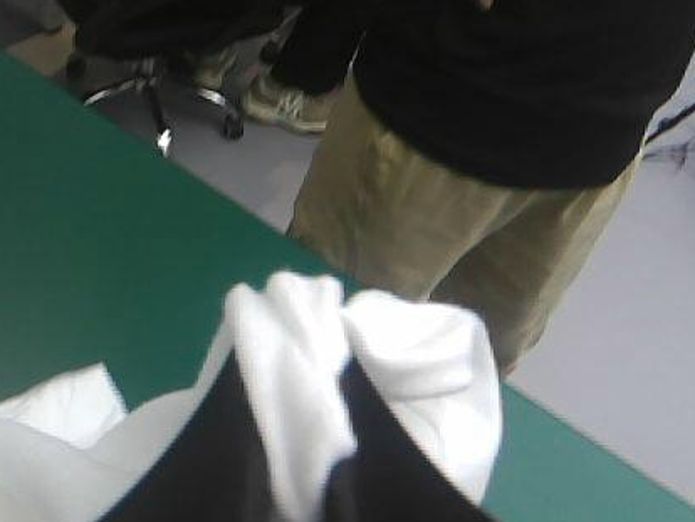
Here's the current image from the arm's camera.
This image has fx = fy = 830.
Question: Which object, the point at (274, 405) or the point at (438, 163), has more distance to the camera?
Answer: point at (438, 163)

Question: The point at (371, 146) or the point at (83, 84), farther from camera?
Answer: point at (83, 84)

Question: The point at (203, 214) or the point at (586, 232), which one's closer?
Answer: point at (203, 214)

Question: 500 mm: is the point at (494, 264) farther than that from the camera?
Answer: Yes

